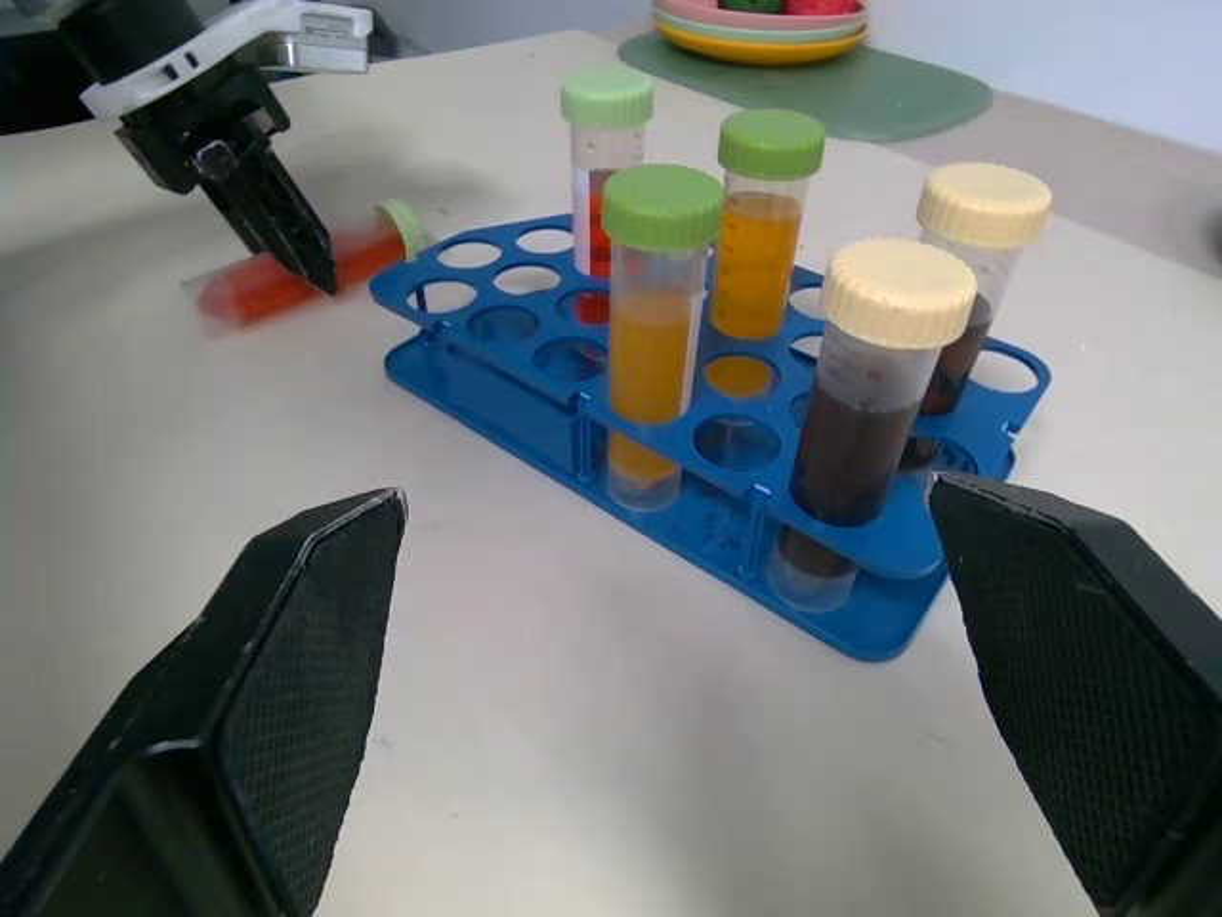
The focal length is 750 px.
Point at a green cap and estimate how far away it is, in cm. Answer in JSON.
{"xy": [659, 209], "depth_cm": 19.6}
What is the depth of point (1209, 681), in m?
0.06
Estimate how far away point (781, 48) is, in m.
0.63
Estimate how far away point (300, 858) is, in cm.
6.7
